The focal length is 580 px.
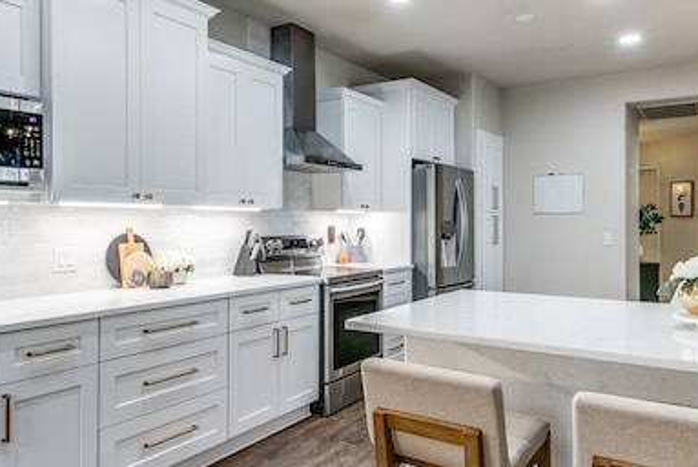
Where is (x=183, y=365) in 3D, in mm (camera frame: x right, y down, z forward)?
(-832, 658, 2913)

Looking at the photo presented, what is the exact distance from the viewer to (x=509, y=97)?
656 cm

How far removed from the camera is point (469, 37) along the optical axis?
15.4 ft

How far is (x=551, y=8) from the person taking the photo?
405 centimetres

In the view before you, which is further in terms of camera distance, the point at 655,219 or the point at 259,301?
the point at 655,219

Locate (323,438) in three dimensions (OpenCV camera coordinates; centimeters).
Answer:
(-16, 123, 353)

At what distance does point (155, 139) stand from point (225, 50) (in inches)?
33.2

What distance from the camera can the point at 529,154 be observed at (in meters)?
6.41

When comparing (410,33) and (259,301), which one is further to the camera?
(410,33)

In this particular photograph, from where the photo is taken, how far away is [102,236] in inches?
127

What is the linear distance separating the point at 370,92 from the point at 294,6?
4.57 ft

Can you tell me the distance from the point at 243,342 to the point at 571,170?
4.33 m

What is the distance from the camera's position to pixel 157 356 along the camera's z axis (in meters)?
2.77

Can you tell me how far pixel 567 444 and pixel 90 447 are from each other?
6.31 ft

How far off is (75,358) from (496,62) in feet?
15.0

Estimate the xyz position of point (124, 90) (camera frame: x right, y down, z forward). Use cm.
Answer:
(-112, -72, 286)

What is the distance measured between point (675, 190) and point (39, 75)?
8.68 m

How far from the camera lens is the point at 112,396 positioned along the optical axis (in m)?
2.56

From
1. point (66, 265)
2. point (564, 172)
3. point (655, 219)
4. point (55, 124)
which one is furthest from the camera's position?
point (655, 219)

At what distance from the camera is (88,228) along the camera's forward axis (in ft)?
10.3

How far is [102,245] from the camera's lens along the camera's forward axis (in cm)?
323

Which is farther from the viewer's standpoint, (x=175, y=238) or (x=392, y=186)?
(x=392, y=186)

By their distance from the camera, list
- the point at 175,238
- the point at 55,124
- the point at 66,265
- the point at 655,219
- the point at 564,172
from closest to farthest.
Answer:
the point at 55,124, the point at 66,265, the point at 175,238, the point at 564,172, the point at 655,219
